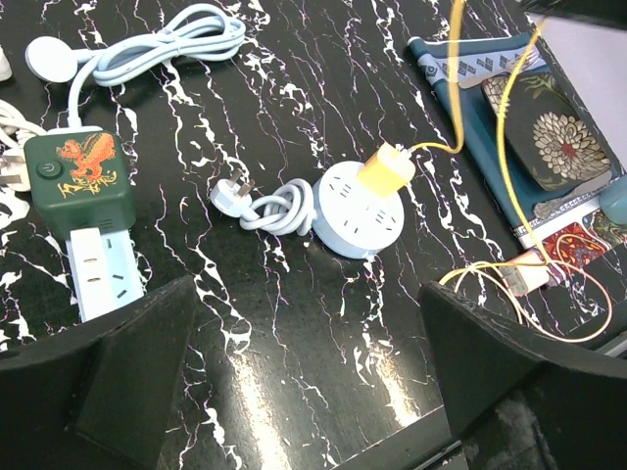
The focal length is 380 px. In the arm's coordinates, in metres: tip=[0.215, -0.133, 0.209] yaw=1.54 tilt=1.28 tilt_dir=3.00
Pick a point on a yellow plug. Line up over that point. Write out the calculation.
Yellow plug: at (387, 168)
Where the gripper would land: (228, 346)
Offset right in the picture ~ 0.124 m
Offset up in the picture ~ 0.165 m
Picture right, in the arm's axes = (cos(yaw), sin(yaw)) = (cos(1.54), sin(1.54)) = (0.031, 1.000)
Picture up, in the arm's axes = (-sin(yaw), cos(yaw)) = (-1.000, 0.031)
Move = offset right * picture right + offset up * picture up = 0.124 * (0.031, 1.000) + 0.165 * (-1.000, 0.031) = (-0.161, 0.129) m
Goal = tip + move = (0.215, -0.133) + (-0.161, 0.129) = (0.054, -0.004) m
Length of the move = sqrt((-0.161)**2 + 0.129**2) = 0.206 m
Lined up before moving (within 0.02 m)? 0.206 >= 0.02, so no
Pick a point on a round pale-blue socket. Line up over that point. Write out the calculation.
Round pale-blue socket: at (355, 223)
Where the gripper would land: (228, 346)
Offset right in the picture ~ 0.107 m
Offset up in the picture ~ 0.120 m
Picture right, in the arm's axes = (cos(yaw), sin(yaw)) = (cos(1.54), sin(1.54)) = (0.031, 1.000)
Picture up, in the arm's axes = (-sin(yaw), cos(yaw)) = (-1.000, 0.031)
Move = offset right * picture right + offset up * picture up = 0.107 * (0.031, 1.000) + 0.120 * (-1.000, 0.031) = (-0.117, 0.111) m
Goal = tip + move = (0.215, -0.133) + (-0.117, 0.111) = (0.098, -0.022) m
Length of the move = sqrt((-0.117)**2 + 0.111**2) = 0.161 m
Lined up before moving (within 0.02 m)? 0.161 >= 0.02, so no
